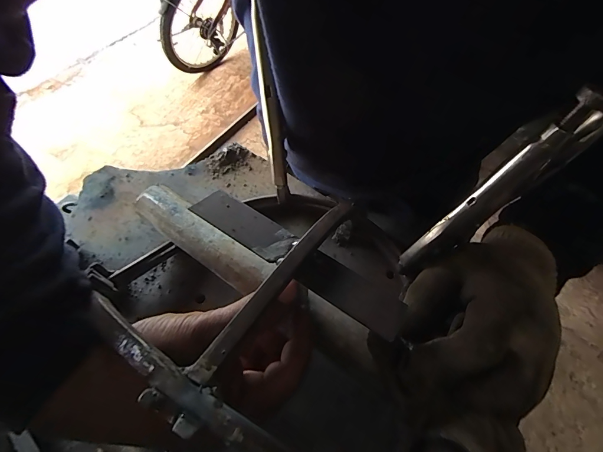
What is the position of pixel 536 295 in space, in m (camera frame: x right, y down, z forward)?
(0.153, 0.045, 0.210)

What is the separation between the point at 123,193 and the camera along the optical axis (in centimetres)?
34.0

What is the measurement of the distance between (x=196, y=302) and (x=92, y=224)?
4.86 inches

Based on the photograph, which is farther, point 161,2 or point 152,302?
point 161,2

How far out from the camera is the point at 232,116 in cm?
158.7

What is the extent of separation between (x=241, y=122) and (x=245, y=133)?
5.4cm

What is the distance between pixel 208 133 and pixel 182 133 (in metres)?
0.112

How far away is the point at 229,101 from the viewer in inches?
64.17

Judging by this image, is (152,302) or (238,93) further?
(238,93)

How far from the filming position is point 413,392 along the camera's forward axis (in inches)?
7.17

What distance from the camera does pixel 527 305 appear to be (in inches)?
7.75

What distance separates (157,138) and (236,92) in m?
0.428

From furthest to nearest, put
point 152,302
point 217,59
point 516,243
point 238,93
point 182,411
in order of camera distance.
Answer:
1. point 217,59
2. point 238,93
3. point 152,302
4. point 516,243
5. point 182,411

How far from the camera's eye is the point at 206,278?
0.301 m

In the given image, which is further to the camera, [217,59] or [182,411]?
[217,59]

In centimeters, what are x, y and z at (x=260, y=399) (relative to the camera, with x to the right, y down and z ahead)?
(-2.0, 9.1, 18.8)

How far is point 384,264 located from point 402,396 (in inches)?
5.17

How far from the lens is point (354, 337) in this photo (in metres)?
0.229

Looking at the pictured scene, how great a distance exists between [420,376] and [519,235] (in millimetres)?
146

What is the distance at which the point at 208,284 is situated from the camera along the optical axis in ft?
0.981

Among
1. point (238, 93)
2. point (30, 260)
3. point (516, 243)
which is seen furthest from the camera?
point (238, 93)

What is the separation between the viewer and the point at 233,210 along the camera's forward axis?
0.730 ft

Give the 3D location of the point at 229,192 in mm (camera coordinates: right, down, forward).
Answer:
(-69, -34, 340)
